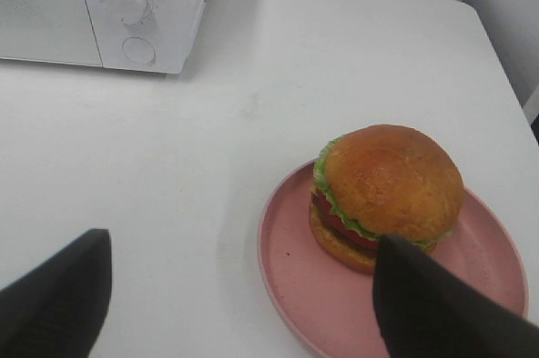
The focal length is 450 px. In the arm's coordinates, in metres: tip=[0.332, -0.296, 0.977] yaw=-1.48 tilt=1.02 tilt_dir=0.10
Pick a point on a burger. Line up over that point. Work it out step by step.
Burger: at (386, 191)
Where the gripper would land: below the image
Error right in the image ~ 0.100 m
Error up in the image ~ 0.119 m
Image right, in the arm's axes = (cos(yaw), sin(yaw)) = (cos(-1.48), sin(-1.48)) = (0.091, -0.996)
Image up, in the arm's axes = (-sin(yaw), cos(yaw)) = (0.996, 0.091)
Move = error right * image right + error up * image up = 0.100 * (0.091, -0.996) + 0.119 * (0.996, 0.091) = (0.128, -0.089) m
New position = tip + move = (0.332, -0.296) + (0.128, -0.089) = (0.460, -0.385) m
Length of the move = sqrt(0.128**2 + (-0.089)**2) = 0.156 m
Lined up already (within 0.02 m)? 0.156 >= 0.02, so no
